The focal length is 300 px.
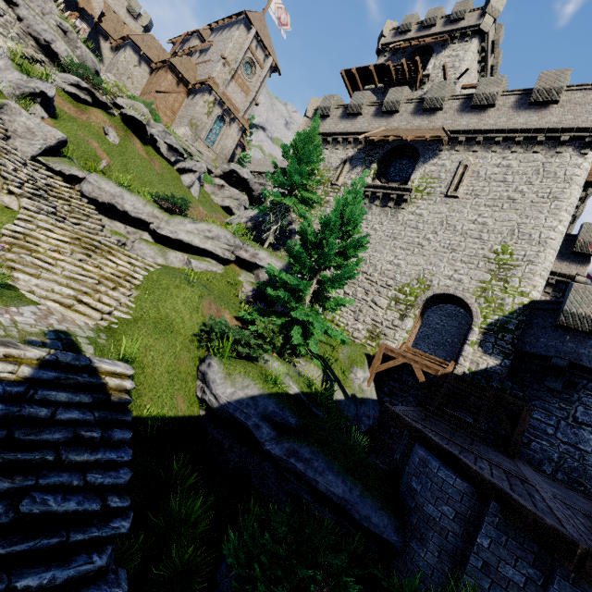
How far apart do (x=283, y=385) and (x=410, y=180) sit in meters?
17.0

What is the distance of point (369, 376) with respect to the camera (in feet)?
46.8

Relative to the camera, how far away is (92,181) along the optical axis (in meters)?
13.1

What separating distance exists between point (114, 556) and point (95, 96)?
75.8 ft

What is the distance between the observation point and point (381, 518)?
20.5 ft

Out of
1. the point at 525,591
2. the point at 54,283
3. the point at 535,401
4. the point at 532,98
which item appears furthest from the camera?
the point at 532,98

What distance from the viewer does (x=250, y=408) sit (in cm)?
721

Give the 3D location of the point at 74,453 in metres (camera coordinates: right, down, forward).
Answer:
(-3.32, 2.37, 4.44)

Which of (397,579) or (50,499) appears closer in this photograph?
(50,499)

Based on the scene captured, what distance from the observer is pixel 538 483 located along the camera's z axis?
25.5 ft

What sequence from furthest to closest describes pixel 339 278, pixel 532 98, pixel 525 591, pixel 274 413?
pixel 532 98
pixel 339 278
pixel 274 413
pixel 525 591

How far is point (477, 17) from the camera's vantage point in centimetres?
2695

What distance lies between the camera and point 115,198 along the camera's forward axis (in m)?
13.2

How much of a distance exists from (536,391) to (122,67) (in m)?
43.2

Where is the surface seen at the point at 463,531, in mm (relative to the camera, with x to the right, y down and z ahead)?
(3197, 4483, 5637)

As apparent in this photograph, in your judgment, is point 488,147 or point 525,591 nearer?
point 525,591

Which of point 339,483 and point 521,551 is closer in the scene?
point 521,551

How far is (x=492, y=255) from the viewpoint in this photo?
15.8 metres

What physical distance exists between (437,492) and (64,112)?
23250 millimetres

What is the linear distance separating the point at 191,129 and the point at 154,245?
24157mm

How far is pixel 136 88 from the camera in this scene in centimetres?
3178

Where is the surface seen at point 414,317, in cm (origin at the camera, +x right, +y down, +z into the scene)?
(681, 124, 1695)

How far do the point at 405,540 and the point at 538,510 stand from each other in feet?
8.48
